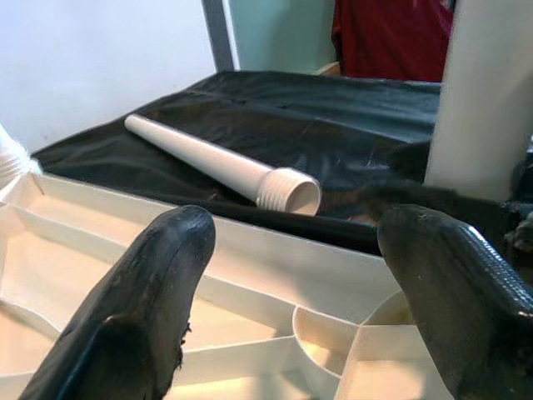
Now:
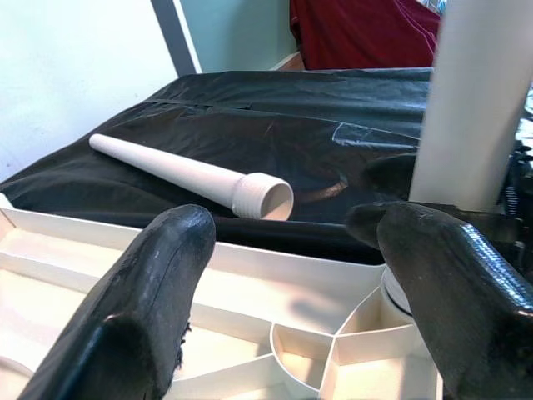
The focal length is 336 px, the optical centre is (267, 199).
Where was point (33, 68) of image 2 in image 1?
[82, 47]
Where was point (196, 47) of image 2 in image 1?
[237, 44]
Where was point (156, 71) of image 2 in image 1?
[196, 63]
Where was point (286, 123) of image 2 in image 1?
[322, 126]
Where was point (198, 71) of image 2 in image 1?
[238, 68]
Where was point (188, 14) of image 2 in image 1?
[234, 12]
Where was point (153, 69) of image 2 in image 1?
[194, 61]
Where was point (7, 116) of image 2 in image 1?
[51, 89]
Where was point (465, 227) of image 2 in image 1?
on the gripper
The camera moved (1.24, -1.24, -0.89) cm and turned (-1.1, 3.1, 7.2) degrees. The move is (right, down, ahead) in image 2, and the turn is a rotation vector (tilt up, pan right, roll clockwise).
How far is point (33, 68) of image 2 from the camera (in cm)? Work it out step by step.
Same point in image 1: (82, 47)
Lens distortion: small
Without the rotation = (82, 47) rotated by (1.1, -3.1, -7.2) degrees = (37, 61)
Parallax in y = 61 − 68 = -7 px, too small to triangulate
Estimated depth ≈ 65.9 cm
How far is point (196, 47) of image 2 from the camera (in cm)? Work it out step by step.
Same point in image 1: (237, 44)
Lens distortion: small
Without the rotation = (237, 44) rotated by (1.1, -3.1, -7.2) degrees = (198, 41)
Parallax in y = 41 − 47 = -6 px, too small to triangulate
Estimated depth ≈ 104.5 cm
